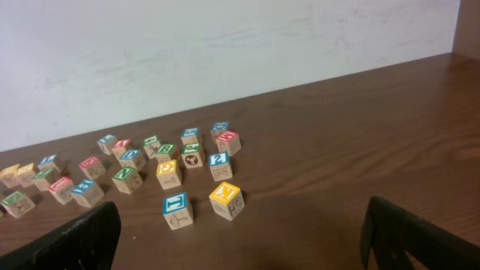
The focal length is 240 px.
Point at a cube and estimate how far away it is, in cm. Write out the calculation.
Position in the image: (227, 202)
Endpoints: (216, 188), (239, 212)
Span in the image = √((239 − 216)² + (212 − 188)²) = 33 px
Real span ≈ 4.1 cm
Distance = focal length × real span / span in the image = 240 × 4.1 / 33 = 29.8 cm
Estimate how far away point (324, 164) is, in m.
0.351
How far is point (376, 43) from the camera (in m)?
0.589
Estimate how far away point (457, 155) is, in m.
0.314
